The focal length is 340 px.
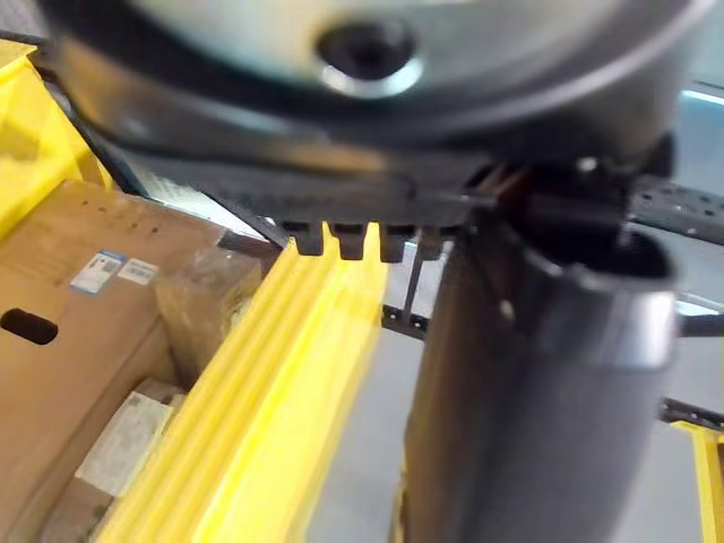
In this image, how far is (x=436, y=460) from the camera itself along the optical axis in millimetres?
71

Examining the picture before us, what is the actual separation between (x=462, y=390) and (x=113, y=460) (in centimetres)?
43.2

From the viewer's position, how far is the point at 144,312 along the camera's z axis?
0.411m

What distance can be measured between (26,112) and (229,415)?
0.609 meters

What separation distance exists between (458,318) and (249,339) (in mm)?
189

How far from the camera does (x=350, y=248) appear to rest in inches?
4.07

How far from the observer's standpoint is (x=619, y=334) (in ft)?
0.161

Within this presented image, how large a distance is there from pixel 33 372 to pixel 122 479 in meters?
0.172

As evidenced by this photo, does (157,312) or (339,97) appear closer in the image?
(339,97)

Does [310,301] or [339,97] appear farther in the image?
[310,301]

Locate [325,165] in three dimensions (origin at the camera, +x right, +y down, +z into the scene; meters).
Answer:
(-0.008, -0.020, 0.053)

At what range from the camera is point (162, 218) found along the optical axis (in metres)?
0.474

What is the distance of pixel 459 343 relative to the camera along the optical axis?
63 millimetres

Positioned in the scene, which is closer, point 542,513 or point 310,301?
point 542,513

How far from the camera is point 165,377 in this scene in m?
0.439

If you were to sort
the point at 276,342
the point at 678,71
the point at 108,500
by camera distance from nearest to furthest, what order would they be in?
the point at 678,71 < the point at 276,342 < the point at 108,500

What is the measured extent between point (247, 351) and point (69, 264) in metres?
0.404

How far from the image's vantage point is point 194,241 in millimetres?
462

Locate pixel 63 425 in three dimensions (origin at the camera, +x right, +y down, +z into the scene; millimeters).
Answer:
(-332, 141, 351)

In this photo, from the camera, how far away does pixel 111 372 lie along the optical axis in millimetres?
377

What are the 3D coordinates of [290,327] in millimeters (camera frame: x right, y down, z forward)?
(-59, 24, 228)

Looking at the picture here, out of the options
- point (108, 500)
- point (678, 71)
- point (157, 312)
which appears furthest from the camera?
point (157, 312)

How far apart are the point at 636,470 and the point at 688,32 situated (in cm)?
7.0
